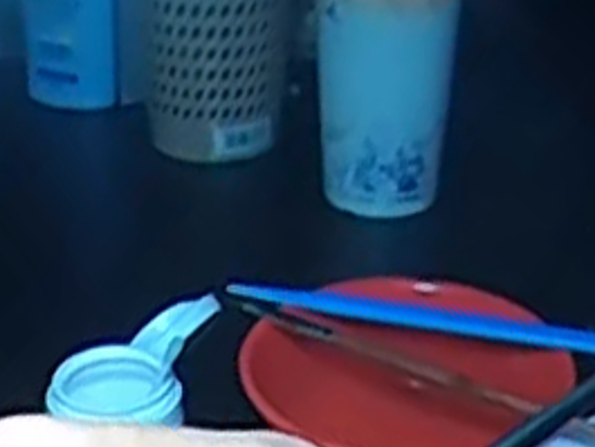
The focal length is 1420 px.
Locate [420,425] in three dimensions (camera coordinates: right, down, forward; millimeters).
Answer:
(43, 71, 495)

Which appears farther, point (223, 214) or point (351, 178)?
point (223, 214)

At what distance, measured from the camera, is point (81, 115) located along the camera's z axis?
836 mm

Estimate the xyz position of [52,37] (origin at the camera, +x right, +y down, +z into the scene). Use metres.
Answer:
(-0.136, -0.103, 0.796)

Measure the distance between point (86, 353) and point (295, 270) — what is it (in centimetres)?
35.1

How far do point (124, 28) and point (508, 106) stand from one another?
0.23m

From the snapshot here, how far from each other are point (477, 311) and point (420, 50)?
0.595ft

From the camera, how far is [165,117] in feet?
2.47

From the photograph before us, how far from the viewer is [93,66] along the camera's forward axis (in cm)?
80.2

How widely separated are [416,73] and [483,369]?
0.648 feet

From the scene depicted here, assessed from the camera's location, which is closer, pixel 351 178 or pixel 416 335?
pixel 416 335

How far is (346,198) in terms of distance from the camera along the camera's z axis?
698 millimetres

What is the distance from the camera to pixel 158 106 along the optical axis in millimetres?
754

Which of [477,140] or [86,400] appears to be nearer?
[86,400]

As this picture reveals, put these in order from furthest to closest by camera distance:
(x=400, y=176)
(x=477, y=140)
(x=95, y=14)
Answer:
(x=477, y=140)
(x=95, y=14)
(x=400, y=176)

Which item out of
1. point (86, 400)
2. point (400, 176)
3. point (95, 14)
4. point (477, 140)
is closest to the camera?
point (86, 400)

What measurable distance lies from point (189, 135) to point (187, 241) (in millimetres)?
120

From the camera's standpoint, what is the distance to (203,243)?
850 millimetres

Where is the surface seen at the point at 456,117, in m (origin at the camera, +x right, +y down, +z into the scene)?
(0.103, -0.068, 0.917)

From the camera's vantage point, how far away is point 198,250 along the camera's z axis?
0.85m

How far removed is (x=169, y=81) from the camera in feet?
2.41

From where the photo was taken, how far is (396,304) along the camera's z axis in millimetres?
508
